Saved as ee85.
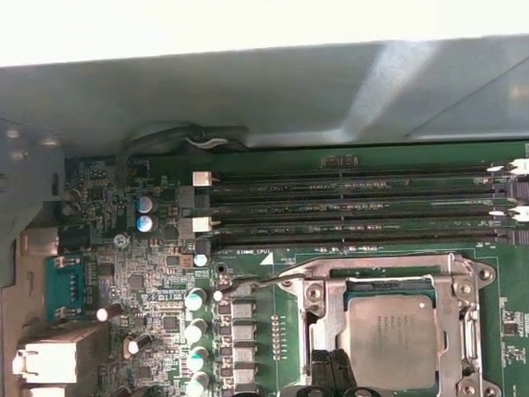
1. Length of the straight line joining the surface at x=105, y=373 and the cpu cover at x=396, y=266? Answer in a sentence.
Measured point to point, the surface at x=105, y=373 and the cpu cover at x=396, y=266 are 0.152 m apart.
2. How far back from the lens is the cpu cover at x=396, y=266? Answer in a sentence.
Relative to the camera, the cpu cover at x=396, y=266 sits at a depth of 0.177 m.
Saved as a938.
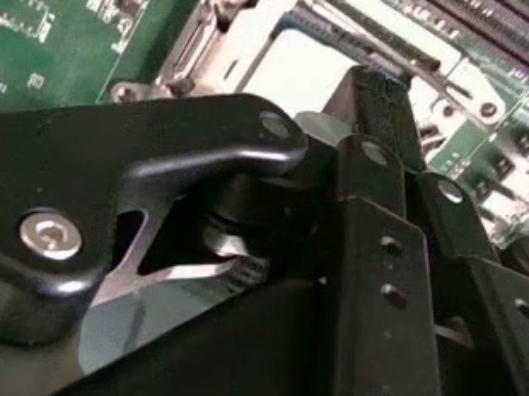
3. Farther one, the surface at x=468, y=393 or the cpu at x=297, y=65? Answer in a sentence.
As for the surface at x=468, y=393 and the cpu at x=297, y=65, the farther away is the cpu at x=297, y=65.
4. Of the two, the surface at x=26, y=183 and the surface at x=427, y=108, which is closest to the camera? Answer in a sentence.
Of the surface at x=427, y=108 and the surface at x=26, y=183, the one nearer the lens is the surface at x=26, y=183.
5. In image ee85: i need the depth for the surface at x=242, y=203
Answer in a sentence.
From the lens, the surface at x=242, y=203 is about 0.185 m away.
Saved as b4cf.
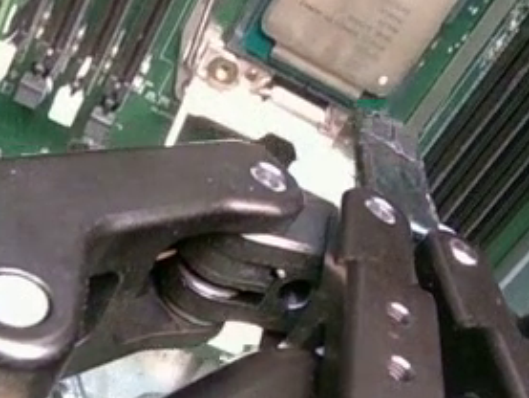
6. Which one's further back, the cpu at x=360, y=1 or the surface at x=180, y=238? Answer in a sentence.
In terms of distance to the camera, between the cpu at x=360, y=1 and the surface at x=180, y=238 the larger belongs to the cpu at x=360, y=1.
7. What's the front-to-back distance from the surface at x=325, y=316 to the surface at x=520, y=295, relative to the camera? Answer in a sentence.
Measured from the camera, the surface at x=520, y=295 sits behind the surface at x=325, y=316 by 0.143 m.
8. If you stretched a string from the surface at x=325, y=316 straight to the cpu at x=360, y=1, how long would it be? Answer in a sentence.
In the real scene, the surface at x=325, y=316 and the cpu at x=360, y=1 are separated by 0.124 m, point to point.
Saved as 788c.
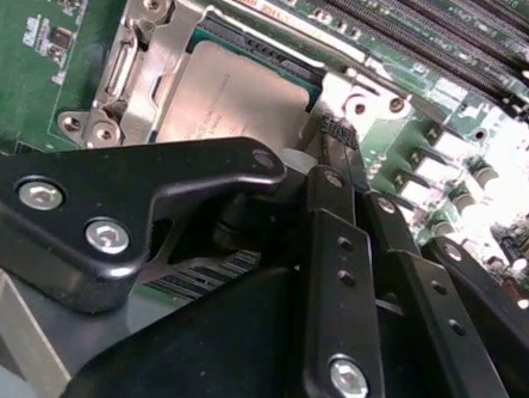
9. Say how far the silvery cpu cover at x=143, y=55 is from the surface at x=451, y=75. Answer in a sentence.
In the real scene, the silvery cpu cover at x=143, y=55 and the surface at x=451, y=75 are separated by 0.096 m, point to point.
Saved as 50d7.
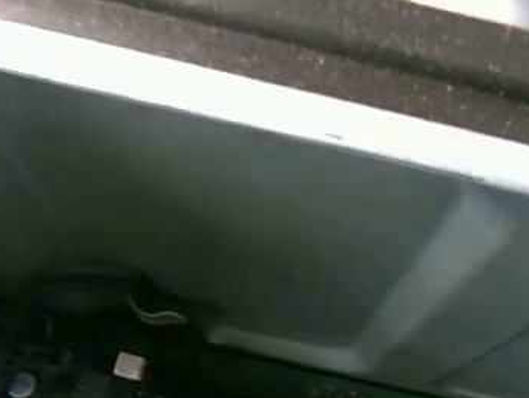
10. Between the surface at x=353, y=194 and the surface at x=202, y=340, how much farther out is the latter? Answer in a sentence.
The distance from the camera to the surface at x=202, y=340 exceeds that to the surface at x=353, y=194 by 0.099 m.
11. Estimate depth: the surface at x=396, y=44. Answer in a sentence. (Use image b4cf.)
The surface at x=396, y=44 appears at a camera distance of 0.204 m.
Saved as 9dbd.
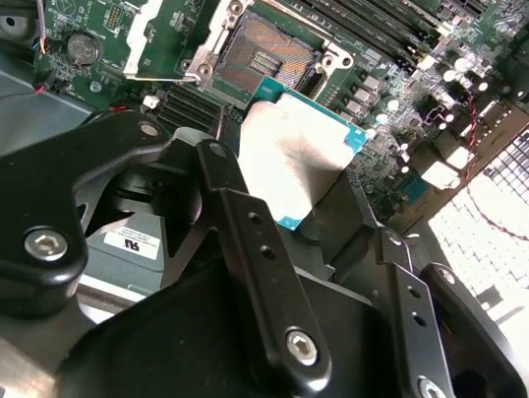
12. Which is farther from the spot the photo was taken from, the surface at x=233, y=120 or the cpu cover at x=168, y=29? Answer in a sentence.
Depth comparison of the surface at x=233, y=120 and the cpu cover at x=168, y=29: the farther is the cpu cover at x=168, y=29.
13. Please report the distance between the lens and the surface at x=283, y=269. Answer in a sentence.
The z-distance from the camera to the surface at x=283, y=269 is 0.078 m.
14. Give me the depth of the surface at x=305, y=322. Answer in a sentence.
From where the picture was taken, the surface at x=305, y=322 is about 0.069 m away.
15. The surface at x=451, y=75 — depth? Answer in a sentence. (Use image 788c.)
The surface at x=451, y=75 appears at a camera distance of 0.145 m.
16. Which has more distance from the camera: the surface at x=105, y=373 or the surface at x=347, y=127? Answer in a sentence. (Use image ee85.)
Of the surface at x=347, y=127 and the surface at x=105, y=373, the one with the larger depth is the surface at x=105, y=373.
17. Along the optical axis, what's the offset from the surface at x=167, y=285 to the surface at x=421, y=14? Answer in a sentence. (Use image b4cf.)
Relative to the surface at x=167, y=285, the surface at x=421, y=14 is further back by 0.089 m.
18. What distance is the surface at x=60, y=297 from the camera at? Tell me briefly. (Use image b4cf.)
The depth of the surface at x=60, y=297 is 0.074 m.
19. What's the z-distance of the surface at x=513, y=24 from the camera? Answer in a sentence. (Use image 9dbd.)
The surface at x=513, y=24 has a depth from the camera of 0.250 m.
